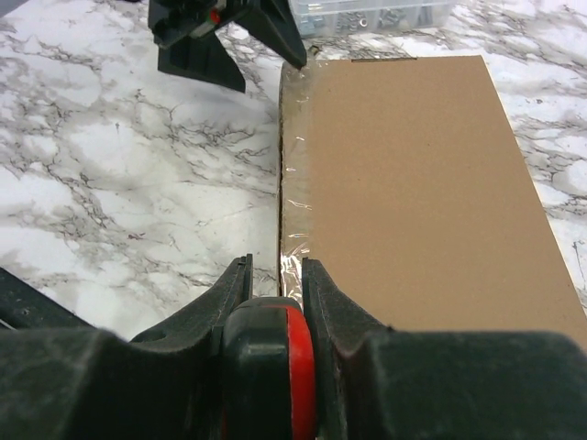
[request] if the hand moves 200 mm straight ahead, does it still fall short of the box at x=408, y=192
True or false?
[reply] false
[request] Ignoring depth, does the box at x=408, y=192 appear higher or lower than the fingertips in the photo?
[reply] higher
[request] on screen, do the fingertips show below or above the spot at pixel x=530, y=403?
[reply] above
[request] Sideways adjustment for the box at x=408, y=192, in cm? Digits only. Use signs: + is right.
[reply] +8.9
